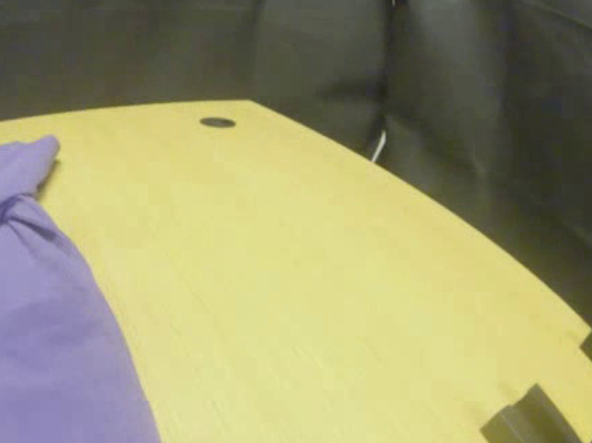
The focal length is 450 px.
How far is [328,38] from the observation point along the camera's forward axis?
0.78 meters

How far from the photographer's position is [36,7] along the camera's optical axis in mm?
514

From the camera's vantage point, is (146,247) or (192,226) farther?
(192,226)

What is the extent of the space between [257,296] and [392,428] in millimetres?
138

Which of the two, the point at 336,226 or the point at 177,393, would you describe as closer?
the point at 177,393

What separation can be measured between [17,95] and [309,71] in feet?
1.73

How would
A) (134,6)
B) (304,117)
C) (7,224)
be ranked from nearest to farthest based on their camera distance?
(7,224) < (134,6) < (304,117)

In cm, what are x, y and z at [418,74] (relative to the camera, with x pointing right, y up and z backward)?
(26.6, 32.0, -78.8)

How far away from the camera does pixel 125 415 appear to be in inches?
7.12

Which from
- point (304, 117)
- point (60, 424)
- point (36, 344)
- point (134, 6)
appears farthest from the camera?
point (304, 117)

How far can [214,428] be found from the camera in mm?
197

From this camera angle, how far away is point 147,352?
0.756 feet

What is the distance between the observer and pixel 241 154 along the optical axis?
1.809 feet

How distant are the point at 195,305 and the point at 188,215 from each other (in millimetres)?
130

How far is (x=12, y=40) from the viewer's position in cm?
51.7

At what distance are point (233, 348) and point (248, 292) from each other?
5.9 centimetres

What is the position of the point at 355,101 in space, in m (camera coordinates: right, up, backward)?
(0.139, 0.269, -0.853)

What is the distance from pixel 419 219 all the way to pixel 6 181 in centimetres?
43.1

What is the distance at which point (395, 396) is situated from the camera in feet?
0.82

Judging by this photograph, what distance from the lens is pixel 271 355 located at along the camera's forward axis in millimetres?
255

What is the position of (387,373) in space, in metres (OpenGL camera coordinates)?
(0.066, -0.104, -0.267)

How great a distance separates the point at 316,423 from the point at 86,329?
14.6cm

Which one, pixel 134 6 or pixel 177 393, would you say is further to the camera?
pixel 134 6
